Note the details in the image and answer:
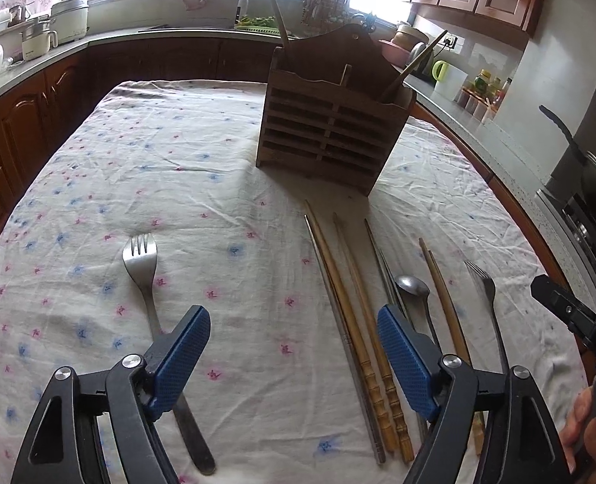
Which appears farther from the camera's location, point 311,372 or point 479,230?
point 479,230

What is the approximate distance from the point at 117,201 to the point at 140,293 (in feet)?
0.354

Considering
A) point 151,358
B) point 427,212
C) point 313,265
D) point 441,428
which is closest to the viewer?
point 441,428

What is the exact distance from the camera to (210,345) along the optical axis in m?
0.159

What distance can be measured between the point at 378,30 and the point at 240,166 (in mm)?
1735

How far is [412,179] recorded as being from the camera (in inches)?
14.82

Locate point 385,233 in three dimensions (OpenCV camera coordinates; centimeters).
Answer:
(9.4, -0.9, 27.6)

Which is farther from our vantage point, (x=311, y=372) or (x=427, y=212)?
(x=427, y=212)

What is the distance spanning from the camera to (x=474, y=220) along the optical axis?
35.4 centimetres

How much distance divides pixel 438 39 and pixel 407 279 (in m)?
0.286

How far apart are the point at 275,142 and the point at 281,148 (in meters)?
0.010

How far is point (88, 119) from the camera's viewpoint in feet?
1.007

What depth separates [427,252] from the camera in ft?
0.886

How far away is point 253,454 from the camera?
0.119 meters

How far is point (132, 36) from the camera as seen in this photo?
77.0 cm

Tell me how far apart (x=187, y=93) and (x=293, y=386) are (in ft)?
1.610

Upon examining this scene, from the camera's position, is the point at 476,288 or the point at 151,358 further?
the point at 476,288

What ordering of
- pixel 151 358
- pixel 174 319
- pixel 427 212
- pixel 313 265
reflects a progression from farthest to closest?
pixel 427 212 > pixel 313 265 > pixel 174 319 > pixel 151 358

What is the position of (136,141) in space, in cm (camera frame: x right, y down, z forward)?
(-20.9, -13.1, 28.3)

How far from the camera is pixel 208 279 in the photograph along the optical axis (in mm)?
190

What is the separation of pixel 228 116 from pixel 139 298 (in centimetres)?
31.2

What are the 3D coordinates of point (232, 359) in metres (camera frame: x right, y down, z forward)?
(-0.042, 0.076, 0.157)

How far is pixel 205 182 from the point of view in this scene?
259mm
